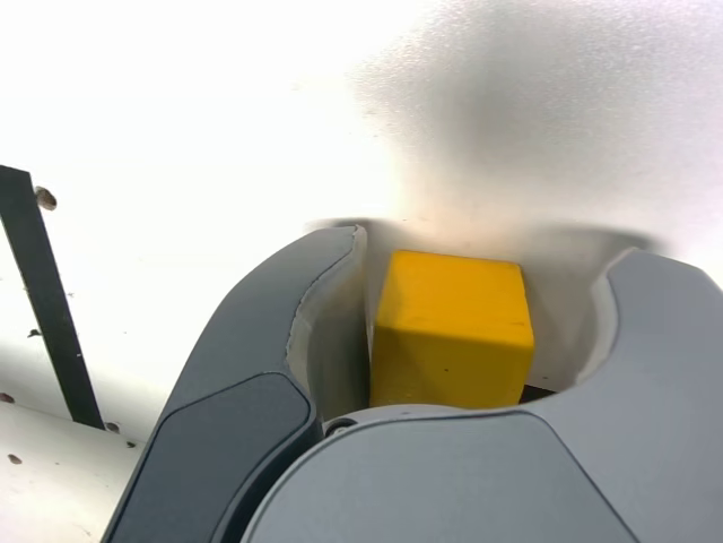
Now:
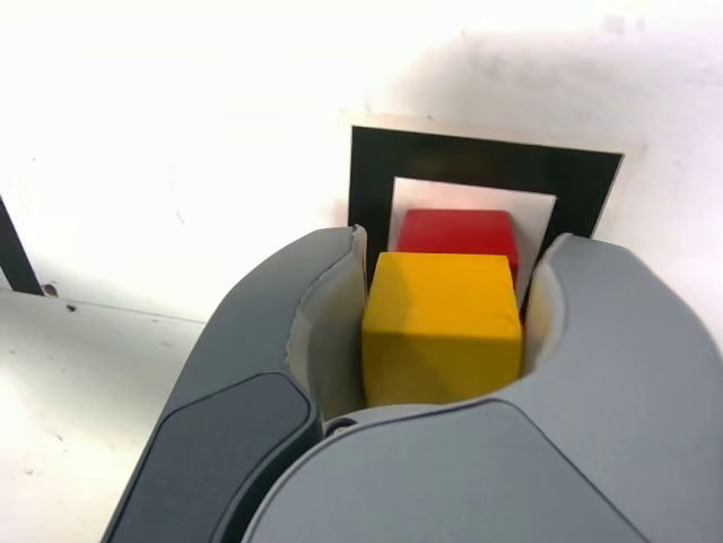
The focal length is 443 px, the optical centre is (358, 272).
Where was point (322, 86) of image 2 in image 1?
hidden
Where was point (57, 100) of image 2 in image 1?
[163, 296]
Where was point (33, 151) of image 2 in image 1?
[126, 327]
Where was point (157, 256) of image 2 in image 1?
hidden
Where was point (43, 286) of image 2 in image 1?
[106, 423]
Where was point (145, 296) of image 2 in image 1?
hidden
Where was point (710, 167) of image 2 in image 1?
out of view
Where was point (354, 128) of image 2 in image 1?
hidden
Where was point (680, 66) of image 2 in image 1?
out of view
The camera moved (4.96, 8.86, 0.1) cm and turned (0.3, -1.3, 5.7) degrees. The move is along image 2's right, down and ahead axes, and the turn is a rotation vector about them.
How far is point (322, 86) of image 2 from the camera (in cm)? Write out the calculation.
Same point in image 1: hidden, so can't triangulate
Depth by eye ≈ 15.8 cm
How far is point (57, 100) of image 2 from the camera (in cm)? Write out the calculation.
Same point in image 1: (163, 296)
Lens distortion: small
Without the rotation = (163, 296) rotated by (-0.3, 1.3, -5.7) degrees = (178, 317)
Disparity in y = 317 − 100 = 217 px
Pixels from centre = 317 − 272 = 45 px
Depth = (focal length × move down − pixels from centre × move ahead) / disparity = (443 × 8.86 − 45 × 0.1) / 217 = (3924.98 − 4.5) / 217 = 3920.48 / 217 = 18.1 cm
